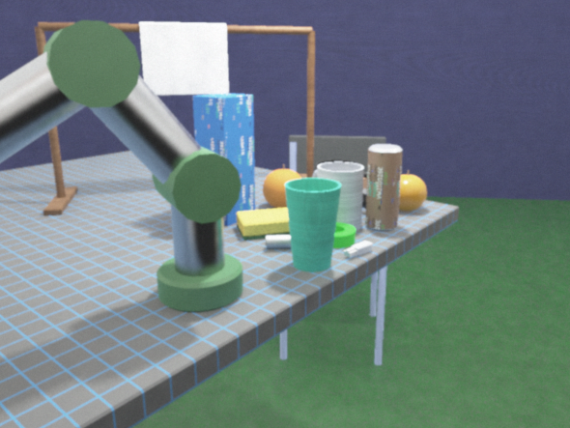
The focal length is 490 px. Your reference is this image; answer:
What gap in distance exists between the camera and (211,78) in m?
0.92

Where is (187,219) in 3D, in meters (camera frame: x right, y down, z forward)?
(-0.104, 0.006, 0.525)

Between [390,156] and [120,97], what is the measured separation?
1.415 ft

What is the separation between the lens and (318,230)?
2.011 feet

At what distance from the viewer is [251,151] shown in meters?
0.82

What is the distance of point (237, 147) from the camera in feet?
2.59

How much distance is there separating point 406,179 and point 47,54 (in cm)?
61.0

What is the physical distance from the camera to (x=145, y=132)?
1.553 feet

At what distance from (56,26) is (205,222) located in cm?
56.3

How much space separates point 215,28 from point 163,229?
0.39m

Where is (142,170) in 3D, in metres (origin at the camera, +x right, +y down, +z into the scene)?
(-0.351, -0.108, 1.206)

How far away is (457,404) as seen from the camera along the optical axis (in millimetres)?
1735

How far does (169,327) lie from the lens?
20.18 inches

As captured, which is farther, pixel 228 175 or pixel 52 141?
pixel 52 141

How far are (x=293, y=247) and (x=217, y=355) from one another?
0.20 m

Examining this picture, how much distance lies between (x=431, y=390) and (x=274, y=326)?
147.6 cm

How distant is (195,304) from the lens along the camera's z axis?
1.749 ft

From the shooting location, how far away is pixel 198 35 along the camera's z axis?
0.89 metres

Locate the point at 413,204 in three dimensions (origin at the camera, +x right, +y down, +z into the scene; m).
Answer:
(0.228, -0.017, 0.853)
